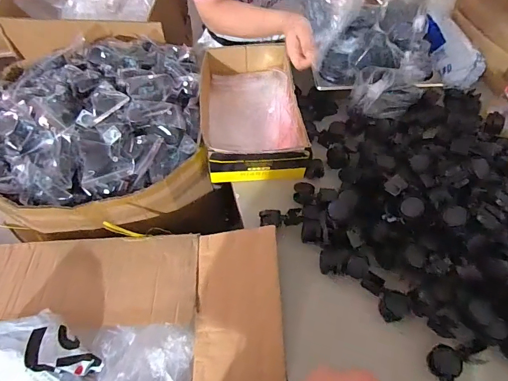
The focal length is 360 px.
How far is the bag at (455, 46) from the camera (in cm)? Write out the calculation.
Endpoints: (428, 14), (481, 76)
Actual size ≈ 22.3 cm
Size in pixels = √((481 − 428)² + (76 − 14)²) = 82 px
Depth = focal length × actual size ÷ size in pixels = 360 × 22.3 ÷ 82 = 97.9 cm
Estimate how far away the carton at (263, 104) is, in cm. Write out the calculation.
Endpoints: (257, 44), (257, 181)
Actual size ≈ 32.5 cm
Size in pixels = 181 − 44 = 137 px
Depth = focal length × actual size ÷ size in pixels = 360 × 32.5 ÷ 137 = 85.4 cm
